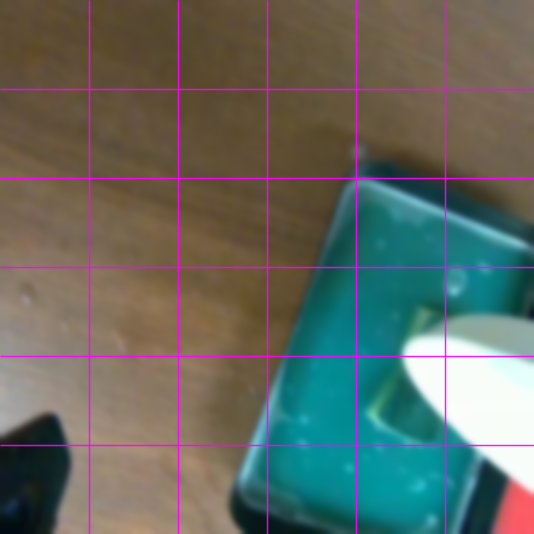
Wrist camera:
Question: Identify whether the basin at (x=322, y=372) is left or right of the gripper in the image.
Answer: right

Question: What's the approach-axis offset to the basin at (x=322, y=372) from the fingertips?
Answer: 8.6 in

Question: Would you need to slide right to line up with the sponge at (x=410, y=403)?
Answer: yes

